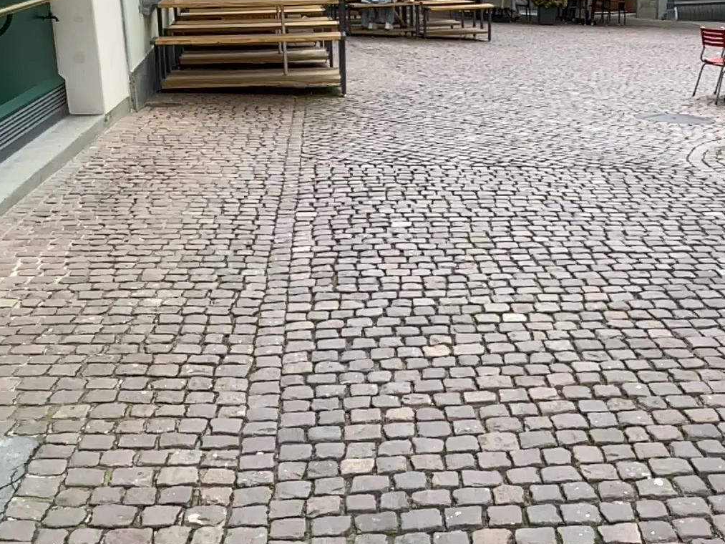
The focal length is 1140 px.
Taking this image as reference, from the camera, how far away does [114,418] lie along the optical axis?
11.7 ft

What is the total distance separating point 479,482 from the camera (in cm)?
313

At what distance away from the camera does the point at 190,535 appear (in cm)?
290

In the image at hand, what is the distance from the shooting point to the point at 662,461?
320cm

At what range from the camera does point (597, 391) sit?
370cm

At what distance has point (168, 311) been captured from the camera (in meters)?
4.54

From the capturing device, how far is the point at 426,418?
11.7 feet

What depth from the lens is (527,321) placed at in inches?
172

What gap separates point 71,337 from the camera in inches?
167

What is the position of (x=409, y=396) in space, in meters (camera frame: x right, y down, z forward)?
(0.15, 0.40, 3.71)
